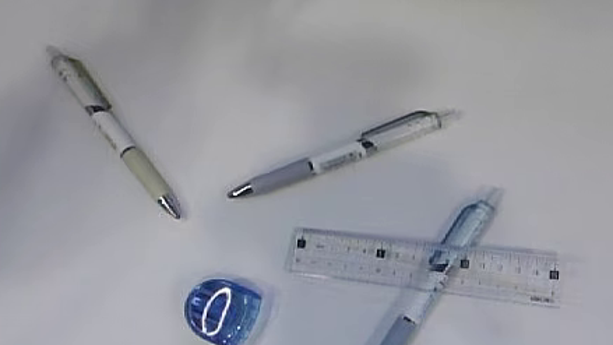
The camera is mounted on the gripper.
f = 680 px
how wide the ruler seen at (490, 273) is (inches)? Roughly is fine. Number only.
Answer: 1
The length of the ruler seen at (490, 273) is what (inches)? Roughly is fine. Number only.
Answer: 6
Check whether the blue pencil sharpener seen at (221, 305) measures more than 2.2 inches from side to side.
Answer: no
